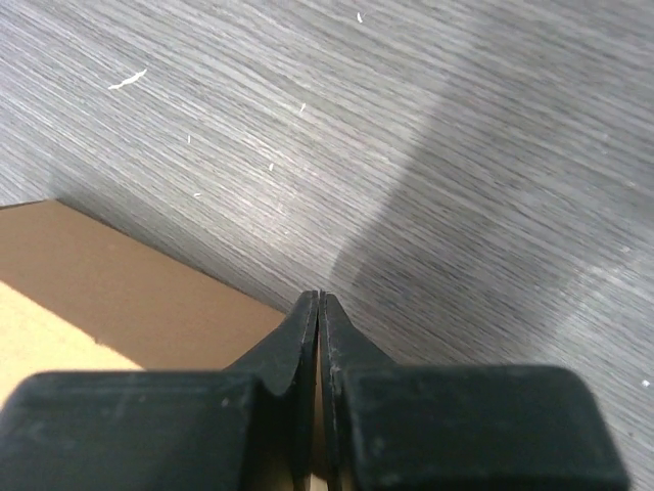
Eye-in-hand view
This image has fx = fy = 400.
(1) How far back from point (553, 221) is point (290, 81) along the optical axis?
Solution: 0.022 m.
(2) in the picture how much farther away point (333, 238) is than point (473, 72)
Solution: 0.037 m.
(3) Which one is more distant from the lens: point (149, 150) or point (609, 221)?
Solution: Point (149, 150).
